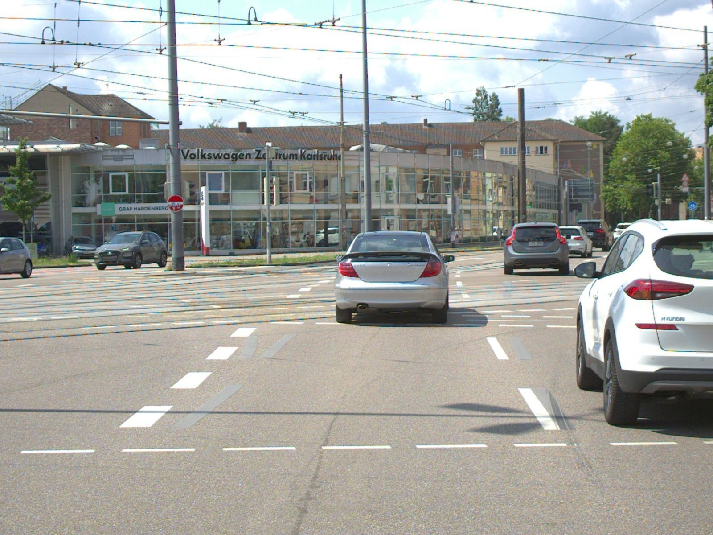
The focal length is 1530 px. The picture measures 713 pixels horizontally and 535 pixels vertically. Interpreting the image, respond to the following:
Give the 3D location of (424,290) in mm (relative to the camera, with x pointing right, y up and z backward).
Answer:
(979, -337, -22043)

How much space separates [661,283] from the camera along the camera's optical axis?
1124cm

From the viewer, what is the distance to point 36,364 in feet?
56.0

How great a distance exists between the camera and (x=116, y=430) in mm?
11905

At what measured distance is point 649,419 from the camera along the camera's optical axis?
11.5m

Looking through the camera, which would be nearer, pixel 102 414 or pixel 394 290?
pixel 102 414

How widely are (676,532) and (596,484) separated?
1530 mm

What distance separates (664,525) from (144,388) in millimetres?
7701

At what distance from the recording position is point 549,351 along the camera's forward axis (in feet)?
61.9

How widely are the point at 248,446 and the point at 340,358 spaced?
22.7ft

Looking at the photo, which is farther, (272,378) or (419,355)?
(419,355)

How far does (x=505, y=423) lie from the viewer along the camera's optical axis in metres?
12.4

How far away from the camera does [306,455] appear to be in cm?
1059

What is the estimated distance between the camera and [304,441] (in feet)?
37.2

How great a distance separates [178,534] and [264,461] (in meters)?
2.45

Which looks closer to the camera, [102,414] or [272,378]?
[102,414]

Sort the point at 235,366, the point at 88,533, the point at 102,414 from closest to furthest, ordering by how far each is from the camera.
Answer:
the point at 88,533, the point at 102,414, the point at 235,366

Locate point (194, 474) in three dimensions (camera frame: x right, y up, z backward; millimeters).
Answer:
(-1031, -1312, -9758)

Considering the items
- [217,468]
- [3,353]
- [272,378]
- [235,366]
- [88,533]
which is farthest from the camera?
[3,353]

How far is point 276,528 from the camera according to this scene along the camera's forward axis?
7947mm

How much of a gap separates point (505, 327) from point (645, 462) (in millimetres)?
12100

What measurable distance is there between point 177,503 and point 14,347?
1090 cm

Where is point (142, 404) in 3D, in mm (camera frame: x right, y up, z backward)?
(-1909, -1209, -13614)
